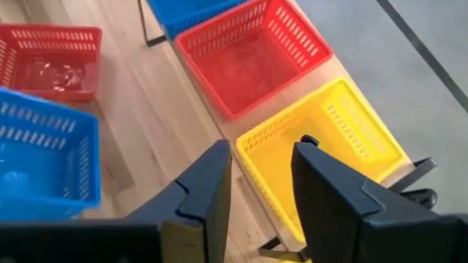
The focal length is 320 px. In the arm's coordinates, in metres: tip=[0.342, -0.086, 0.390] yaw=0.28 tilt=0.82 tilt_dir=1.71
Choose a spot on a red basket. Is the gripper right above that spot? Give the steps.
Red basket: at (257, 47)
Spot straight below the gripper: (200, 228)
Gap right in the image ≈ 0.058 m
Gap up in the image ≈ 0.214 m
Image right, in the arm's axes = (cos(yaw), sin(yaw)) = (cos(0.28), sin(0.28)) = (0.961, 0.276)
Image up, in the arm's axes = (-sin(yaw), cos(yaw)) = (-0.276, 0.961)
Move = gap right × image right + gap up × image up = 0.058 × (0.961, 0.276) + 0.214 × (-0.276, 0.961) = (-0.003, 0.222) m
Goal = tip + move = (0.342, -0.086) + (-0.003, 0.222) = (0.339, 0.136) m
Distance to move = √((-0.003)² + 0.222²) = 0.222 m
Lined up (within 0.02 m)? 0.222 ≥ 0.02, so no
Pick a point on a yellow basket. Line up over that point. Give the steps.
Yellow basket: at (331, 115)
Spot straight below the gripper: (200, 228)
Gap right in the image ≈ 0.148 m
Gap up in the image ≈ 0.122 m
Image right, in the arm's axes = (cos(yaw), sin(yaw)) = (cos(0.28), sin(0.28)) = (0.961, 0.276)
Image up, in the arm's axes = (-sin(yaw), cos(yaw)) = (-0.276, 0.961)
Move = gap right × image right + gap up × image up = 0.148 × (0.961, 0.276) + 0.122 × (-0.276, 0.961) = (0.109, 0.158) m
Goal = tip + move = (0.342, -0.086) + (0.109, 0.158) = (0.451, 0.072) m
Distance to move = √(0.109² + 0.158²) = 0.192 m
Lined up before moving (within 0.02 m)? 0.192 ≥ 0.02, so no
